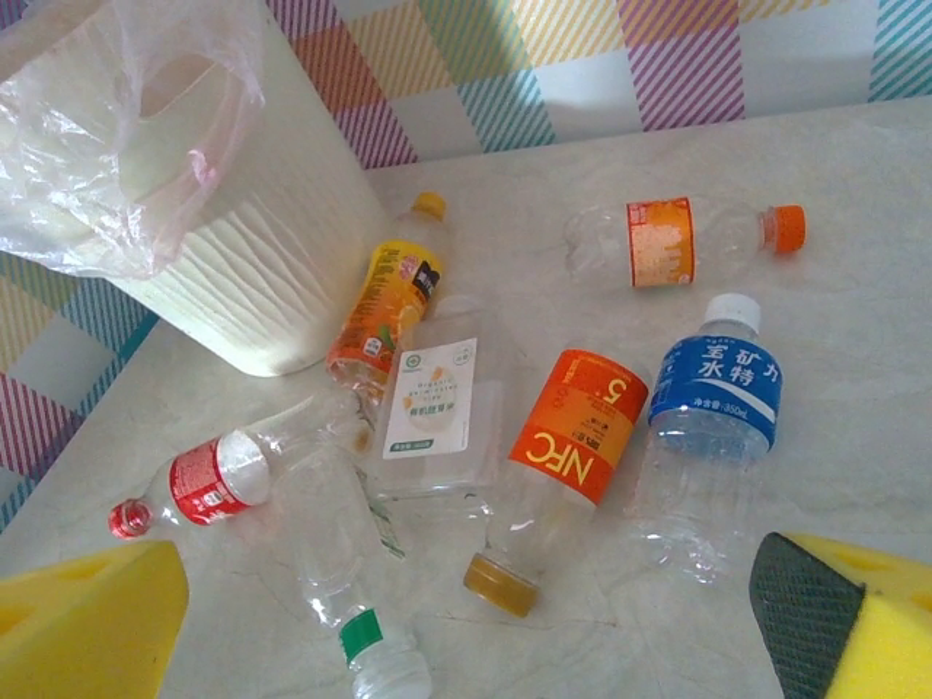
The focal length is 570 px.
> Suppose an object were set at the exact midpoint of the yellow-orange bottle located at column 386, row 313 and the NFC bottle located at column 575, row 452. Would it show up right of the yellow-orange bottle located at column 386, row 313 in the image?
yes
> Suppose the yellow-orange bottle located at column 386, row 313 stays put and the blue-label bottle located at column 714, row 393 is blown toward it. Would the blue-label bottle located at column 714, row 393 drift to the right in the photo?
no
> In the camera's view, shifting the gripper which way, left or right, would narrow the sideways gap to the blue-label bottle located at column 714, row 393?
right
